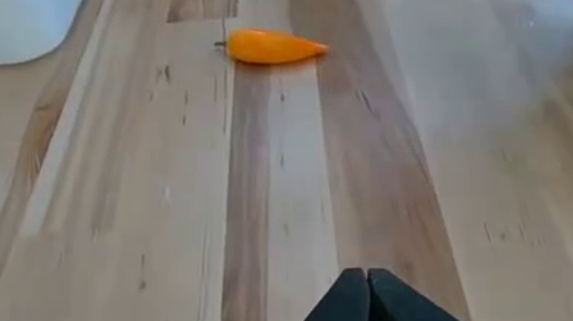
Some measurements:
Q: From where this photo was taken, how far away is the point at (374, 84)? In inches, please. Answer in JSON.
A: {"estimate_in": 10}
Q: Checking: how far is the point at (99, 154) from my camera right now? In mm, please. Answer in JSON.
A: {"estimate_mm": 240}
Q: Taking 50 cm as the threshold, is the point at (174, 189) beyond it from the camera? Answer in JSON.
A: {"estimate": false}
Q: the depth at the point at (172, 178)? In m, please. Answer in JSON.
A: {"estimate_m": 0.22}
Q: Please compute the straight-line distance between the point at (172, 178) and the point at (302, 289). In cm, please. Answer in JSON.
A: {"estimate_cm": 8}
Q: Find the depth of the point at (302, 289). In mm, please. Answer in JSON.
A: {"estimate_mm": 179}
